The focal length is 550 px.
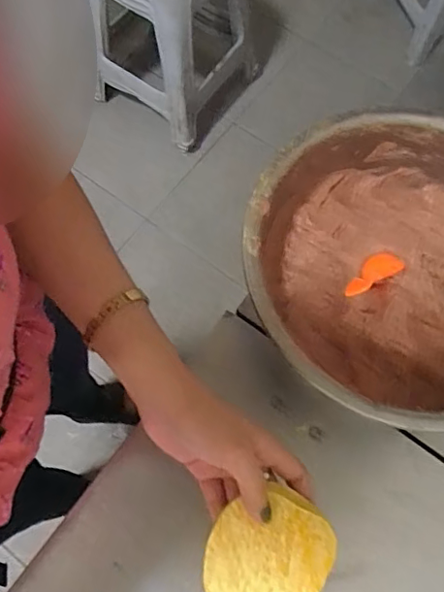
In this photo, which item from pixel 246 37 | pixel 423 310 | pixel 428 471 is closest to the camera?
pixel 423 310

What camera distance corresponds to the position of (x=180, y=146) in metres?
1.473

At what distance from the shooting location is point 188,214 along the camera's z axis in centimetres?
145.7

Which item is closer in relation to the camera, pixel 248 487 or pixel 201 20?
pixel 248 487

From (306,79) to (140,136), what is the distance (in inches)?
20.73

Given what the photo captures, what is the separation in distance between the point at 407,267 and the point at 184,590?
1.117 ft

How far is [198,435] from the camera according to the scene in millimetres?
366

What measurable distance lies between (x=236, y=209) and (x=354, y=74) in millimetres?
577

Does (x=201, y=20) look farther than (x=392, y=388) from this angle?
Yes

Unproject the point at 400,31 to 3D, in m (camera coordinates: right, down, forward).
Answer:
(0.552, -0.814, 1.642)

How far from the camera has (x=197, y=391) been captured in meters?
0.369

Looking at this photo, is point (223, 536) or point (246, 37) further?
point (246, 37)

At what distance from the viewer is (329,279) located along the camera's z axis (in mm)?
498

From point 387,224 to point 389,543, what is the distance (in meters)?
0.286

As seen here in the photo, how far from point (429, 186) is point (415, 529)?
33.0 centimetres

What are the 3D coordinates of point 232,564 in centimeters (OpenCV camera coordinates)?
(0.7, 17.7, 37.6)

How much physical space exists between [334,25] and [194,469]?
5.412 ft

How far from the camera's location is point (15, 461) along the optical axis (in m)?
0.419

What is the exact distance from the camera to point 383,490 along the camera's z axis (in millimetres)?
513

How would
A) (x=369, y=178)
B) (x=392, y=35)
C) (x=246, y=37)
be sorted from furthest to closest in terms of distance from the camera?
(x=392, y=35)
(x=246, y=37)
(x=369, y=178)

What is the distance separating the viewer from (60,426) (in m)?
1.265

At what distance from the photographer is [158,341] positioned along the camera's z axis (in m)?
0.377

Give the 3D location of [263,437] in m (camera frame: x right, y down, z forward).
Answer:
(0.027, 0.093, 0.369)
